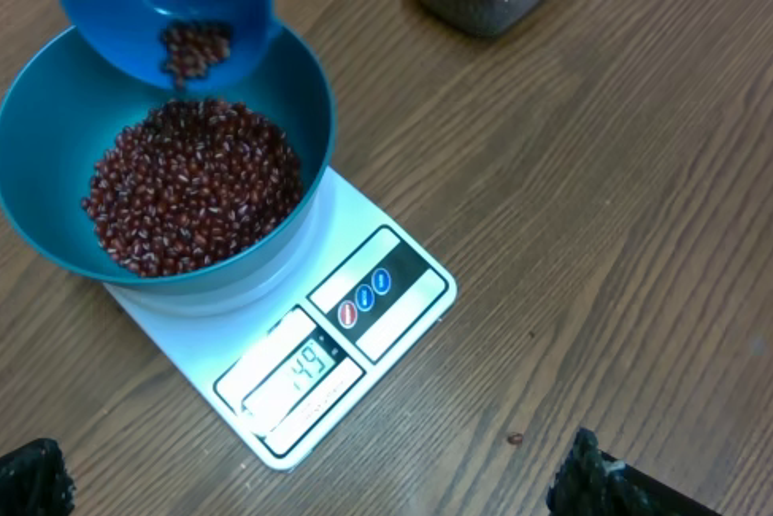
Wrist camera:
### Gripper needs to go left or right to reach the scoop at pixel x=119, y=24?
left

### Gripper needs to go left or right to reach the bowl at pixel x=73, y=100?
left

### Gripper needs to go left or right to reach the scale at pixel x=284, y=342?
left

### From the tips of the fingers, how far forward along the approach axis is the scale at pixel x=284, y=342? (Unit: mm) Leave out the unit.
179

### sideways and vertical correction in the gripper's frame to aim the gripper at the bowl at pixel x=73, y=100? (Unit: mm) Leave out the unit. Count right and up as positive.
[-140, 39]

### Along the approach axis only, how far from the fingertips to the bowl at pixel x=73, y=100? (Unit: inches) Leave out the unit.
9.3

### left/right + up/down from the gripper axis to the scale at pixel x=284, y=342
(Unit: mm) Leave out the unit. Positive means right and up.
[-21, -84]

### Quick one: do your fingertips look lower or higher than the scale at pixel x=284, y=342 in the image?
lower

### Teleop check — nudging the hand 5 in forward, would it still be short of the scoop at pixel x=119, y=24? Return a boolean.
true

